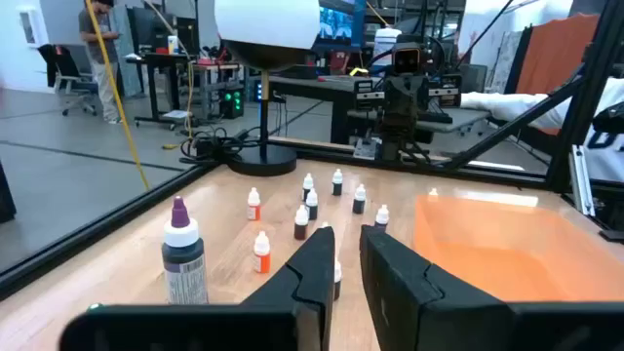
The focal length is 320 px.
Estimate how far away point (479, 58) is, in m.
4.36
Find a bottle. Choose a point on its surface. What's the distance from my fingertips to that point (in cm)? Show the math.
Where the fingertips would meet: at (344, 234), depth ~ 11.0 cm
Bottle: at (182, 247), depth ~ 26.1 cm
Forward = object depth - fingertip depth = 26.1 - 11.0 = 15.1 cm
Right of the fingertips ~ -12.0 cm
Down from the fingertips ~ 3.8 cm
Straight-line distance = sqrt(forward**2 + right**2 + down**2) = sqrt(15.1**2 + (-12.0)**2 + 3.8**2) = 19.7 cm
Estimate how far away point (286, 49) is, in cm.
56.4
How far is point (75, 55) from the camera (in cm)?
458.6
